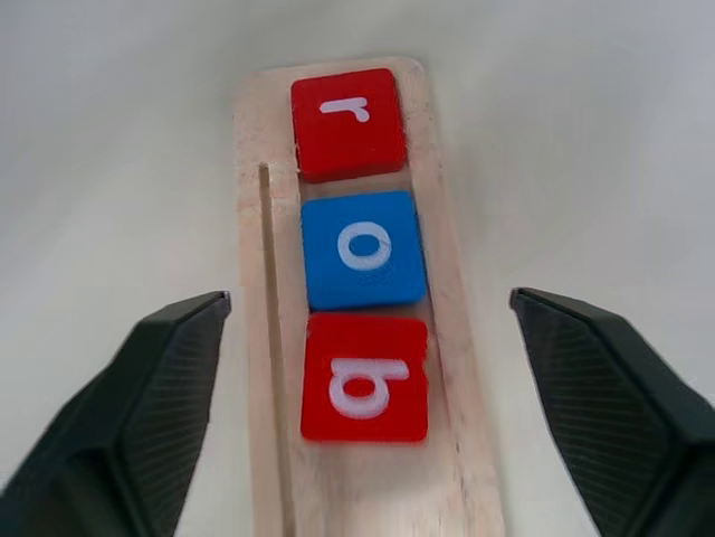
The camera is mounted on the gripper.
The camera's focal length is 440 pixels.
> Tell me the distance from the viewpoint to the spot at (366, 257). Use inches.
It's roughly 4.7 in from the lens.
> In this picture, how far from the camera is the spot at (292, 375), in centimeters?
11.6 cm or so.
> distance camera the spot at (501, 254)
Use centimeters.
Maybe 13.1 cm.
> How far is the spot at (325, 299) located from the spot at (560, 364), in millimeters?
About 58 mm.
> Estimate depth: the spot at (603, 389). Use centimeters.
The depth is 6.8 cm.
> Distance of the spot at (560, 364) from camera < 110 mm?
yes
